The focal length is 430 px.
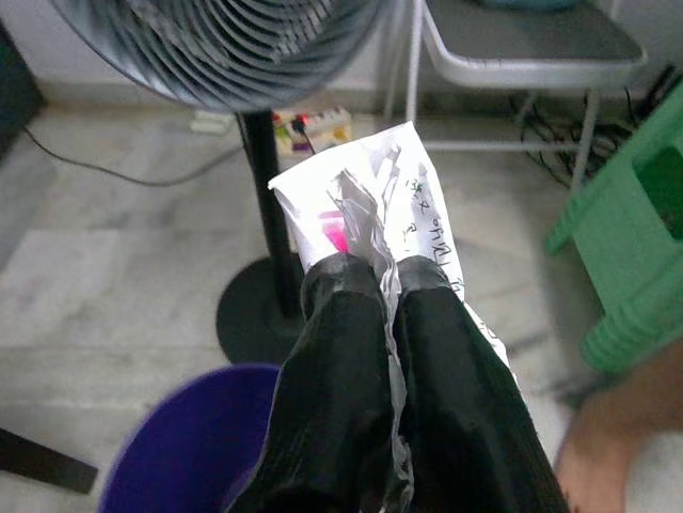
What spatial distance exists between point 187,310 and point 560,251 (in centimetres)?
83.1

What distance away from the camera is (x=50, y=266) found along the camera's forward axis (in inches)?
35.82

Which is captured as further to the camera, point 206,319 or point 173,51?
point 206,319

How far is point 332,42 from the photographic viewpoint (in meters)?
0.335

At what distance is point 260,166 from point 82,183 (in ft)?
2.368

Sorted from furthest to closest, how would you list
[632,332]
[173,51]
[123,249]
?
[123,249] → [632,332] → [173,51]

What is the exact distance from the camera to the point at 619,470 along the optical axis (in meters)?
0.671

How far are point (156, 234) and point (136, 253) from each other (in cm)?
6.2

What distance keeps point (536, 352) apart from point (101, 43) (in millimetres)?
843

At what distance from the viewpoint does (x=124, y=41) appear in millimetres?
341

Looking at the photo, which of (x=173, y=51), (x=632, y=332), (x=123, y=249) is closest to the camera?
(x=173, y=51)

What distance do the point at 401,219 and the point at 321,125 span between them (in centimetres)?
113.8

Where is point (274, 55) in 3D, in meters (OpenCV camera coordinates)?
(-0.053, -0.159, 0.345)

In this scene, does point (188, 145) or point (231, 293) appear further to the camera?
point (188, 145)

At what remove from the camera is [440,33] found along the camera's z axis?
0.797 meters

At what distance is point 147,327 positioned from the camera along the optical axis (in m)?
0.846

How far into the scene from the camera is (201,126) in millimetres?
1187

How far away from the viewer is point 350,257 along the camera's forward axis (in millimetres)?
96

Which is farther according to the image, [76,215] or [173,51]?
[76,215]

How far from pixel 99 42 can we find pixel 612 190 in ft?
2.773

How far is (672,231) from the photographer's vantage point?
725mm

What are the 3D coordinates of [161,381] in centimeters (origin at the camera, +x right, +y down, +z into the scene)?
(-33.2, 23.9, 79.2)

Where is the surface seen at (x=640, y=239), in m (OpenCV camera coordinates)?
(0.516, -0.021, 0.730)
